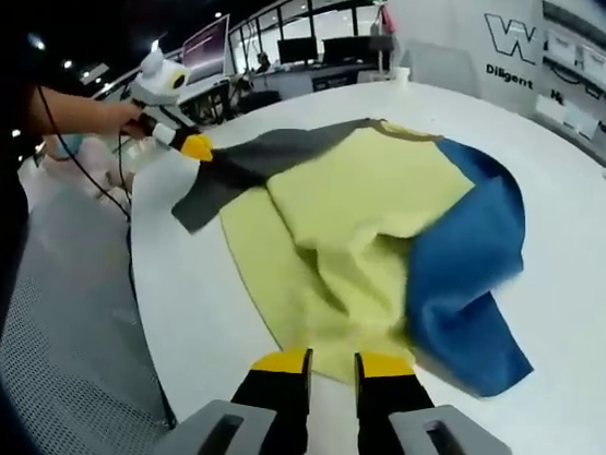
Would the spot at <155, 218> be more than 0.21 metres from the camera in this shot? Format: JSON
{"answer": true}
Would the spot at <424, 231> be more than 0.22 metres from the camera in this shot? Format: JSON
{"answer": false}
Would the spot at <475, 333> be more than 0.2 metres from the camera in this shot? Format: JSON
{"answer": false}
Would the spot at <397, 147> be more than 0.5 metres from the camera in this shot? Format: JSON
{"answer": false}
Would the spot at <260, 67> be more than 3 metres from the camera in this shot? Format: JSON
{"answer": true}
Would the spot at <506, 226> be more than 0.061 metres from the camera in this shot? Format: JSON
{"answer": true}
